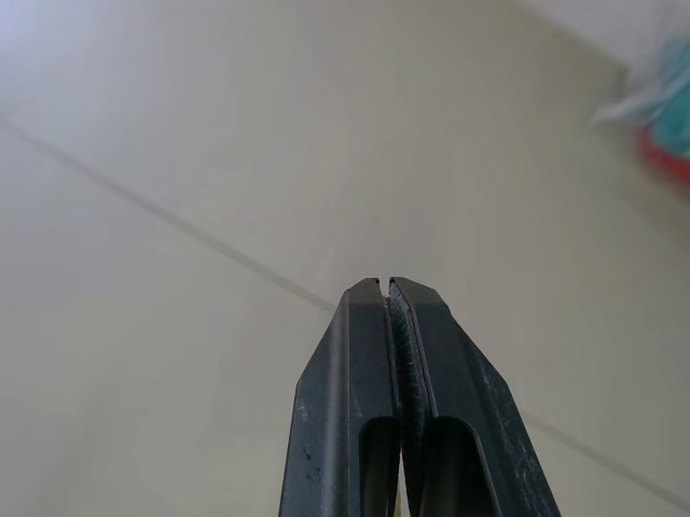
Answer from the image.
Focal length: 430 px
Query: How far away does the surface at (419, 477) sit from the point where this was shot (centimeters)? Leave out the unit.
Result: 6.4
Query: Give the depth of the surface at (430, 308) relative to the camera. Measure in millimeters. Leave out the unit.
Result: 75
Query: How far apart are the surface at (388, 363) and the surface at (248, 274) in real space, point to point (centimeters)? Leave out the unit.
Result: 13.3
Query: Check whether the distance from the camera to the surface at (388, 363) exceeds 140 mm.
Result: no
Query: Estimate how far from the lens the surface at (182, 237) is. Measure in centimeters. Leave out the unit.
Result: 18.7
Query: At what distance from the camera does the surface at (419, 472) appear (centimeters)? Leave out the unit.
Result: 6.3
